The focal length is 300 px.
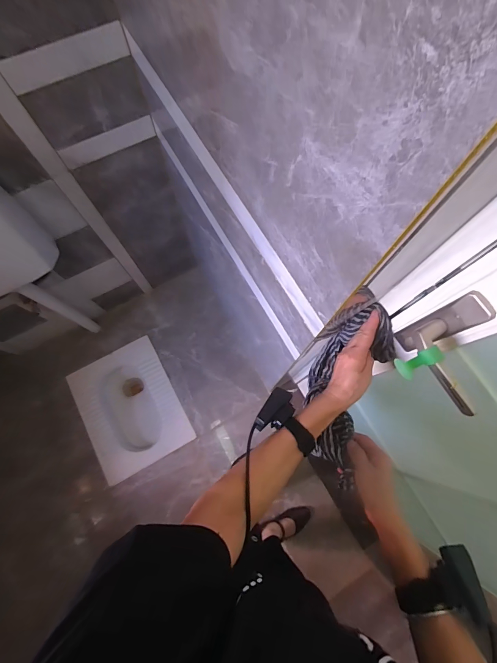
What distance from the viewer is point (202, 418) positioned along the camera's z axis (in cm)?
138.8

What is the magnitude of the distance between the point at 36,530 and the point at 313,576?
114.2 centimetres

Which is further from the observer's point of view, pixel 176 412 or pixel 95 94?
pixel 176 412

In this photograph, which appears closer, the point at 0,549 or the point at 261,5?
the point at 261,5

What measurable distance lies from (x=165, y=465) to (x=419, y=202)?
4.649 ft

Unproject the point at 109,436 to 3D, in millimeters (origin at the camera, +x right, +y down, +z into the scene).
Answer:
(-642, 487, 1396)

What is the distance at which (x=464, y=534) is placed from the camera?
0.681 meters

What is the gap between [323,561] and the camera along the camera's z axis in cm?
119.1

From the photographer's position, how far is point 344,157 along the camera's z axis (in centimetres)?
22.4

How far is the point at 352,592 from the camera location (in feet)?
3.693

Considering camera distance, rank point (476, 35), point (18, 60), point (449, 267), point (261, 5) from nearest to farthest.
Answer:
point (476, 35), point (261, 5), point (449, 267), point (18, 60)

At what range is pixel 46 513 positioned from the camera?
128.2cm

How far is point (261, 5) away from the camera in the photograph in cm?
21.7

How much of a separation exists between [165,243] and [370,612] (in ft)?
5.128

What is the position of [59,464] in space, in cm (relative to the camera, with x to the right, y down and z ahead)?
(-82.5, 57.9, 131.7)

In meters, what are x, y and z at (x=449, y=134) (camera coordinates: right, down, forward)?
(0.100, -0.098, 0.151)

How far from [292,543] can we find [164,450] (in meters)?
0.657

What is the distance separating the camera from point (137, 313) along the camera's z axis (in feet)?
4.719

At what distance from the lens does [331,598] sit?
113.5cm

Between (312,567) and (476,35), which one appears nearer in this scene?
(476,35)

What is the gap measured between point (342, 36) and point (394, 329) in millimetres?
405

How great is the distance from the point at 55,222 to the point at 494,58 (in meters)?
1.007

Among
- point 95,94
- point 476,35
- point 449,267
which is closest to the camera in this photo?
point 476,35
